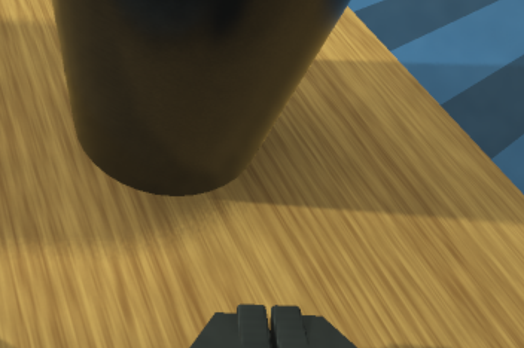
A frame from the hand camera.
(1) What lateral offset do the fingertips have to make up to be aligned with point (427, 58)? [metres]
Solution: My estimate is 0.067m to the right.
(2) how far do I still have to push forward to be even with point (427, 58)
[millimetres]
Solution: 107mm along the approach axis.
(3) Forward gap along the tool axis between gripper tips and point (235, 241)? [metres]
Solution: 0.031m along the approach axis.
